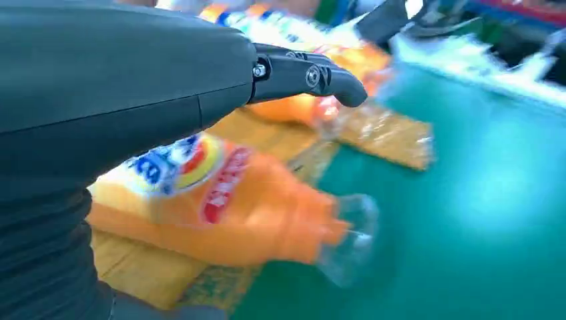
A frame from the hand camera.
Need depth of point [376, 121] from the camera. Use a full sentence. The camera is separated from point [376, 121] by 38.1 centimeters.
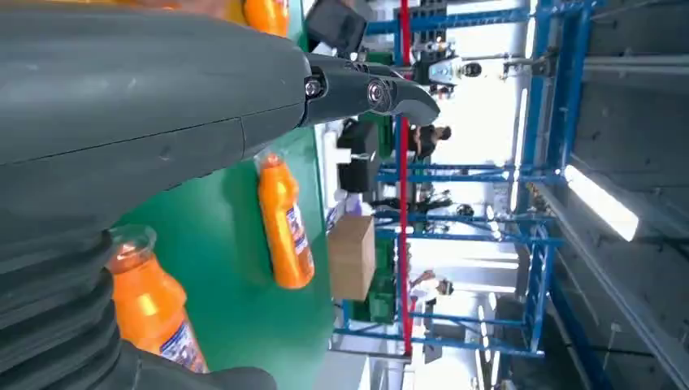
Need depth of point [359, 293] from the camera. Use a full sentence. The camera is separated from point [359, 293] by 106.3 centimeters.
